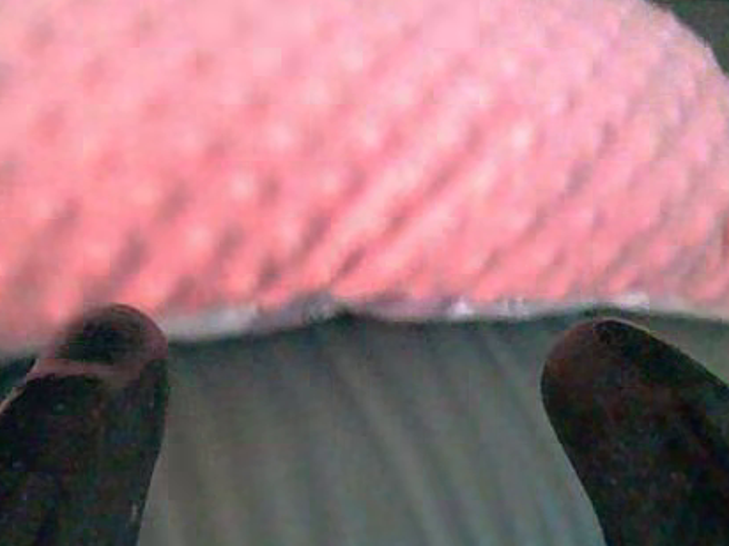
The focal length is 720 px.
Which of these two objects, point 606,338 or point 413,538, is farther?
point 413,538

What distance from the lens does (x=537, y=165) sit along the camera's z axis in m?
0.241

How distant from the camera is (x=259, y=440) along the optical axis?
22.9 centimetres

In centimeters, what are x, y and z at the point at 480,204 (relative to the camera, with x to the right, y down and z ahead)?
(3.8, -2.2, 23.6)

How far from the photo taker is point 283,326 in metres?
0.259

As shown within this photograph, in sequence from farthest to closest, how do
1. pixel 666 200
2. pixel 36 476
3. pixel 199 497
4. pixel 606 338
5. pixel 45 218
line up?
pixel 666 200 → pixel 199 497 → pixel 45 218 → pixel 606 338 → pixel 36 476

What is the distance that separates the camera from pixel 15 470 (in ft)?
0.200

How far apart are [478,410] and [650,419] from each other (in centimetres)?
18.6

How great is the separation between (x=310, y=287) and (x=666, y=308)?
0.167m

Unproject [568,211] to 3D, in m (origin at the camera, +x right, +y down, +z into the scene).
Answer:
(0.069, -0.020, 0.247)

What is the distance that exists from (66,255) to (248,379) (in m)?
0.080

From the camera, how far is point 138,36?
21.4 centimetres

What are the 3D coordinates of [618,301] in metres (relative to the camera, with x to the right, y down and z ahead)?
(0.101, 0.012, 0.290)

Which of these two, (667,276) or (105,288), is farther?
(667,276)

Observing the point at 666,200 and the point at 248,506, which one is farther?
the point at 666,200

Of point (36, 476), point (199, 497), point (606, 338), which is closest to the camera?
point (36, 476)

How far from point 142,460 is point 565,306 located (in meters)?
0.224

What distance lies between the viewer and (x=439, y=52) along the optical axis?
242 millimetres

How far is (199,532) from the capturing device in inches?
8.04

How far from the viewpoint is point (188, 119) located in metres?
0.212

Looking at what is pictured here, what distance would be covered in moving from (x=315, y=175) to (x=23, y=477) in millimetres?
165

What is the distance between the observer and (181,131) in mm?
210

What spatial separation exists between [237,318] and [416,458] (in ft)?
0.254
